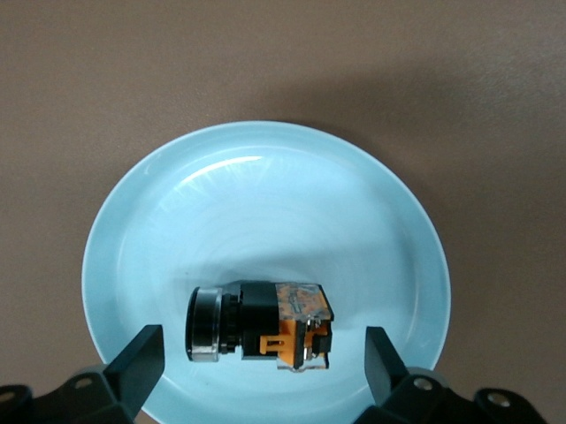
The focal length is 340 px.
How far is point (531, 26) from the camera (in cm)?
15.2
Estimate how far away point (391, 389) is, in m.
0.115
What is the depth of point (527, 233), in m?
0.174
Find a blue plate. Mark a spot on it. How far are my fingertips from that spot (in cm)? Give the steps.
Where the fingertips would meet: at (264, 345), depth ≈ 16.4 cm
Blue plate: at (250, 200), depth ≈ 17.4 cm
Ahead = object depth - fingertip depth = 17.4 - 16.4 = 1.0 cm
Right of the fingertips ≈ -0.7 cm
Down from the fingertips ≈ -7.0 cm
Distance = √(ahead² + right² + down²) = √(1.0² + (-0.7)² + (-7.0)²) = 7.1 cm
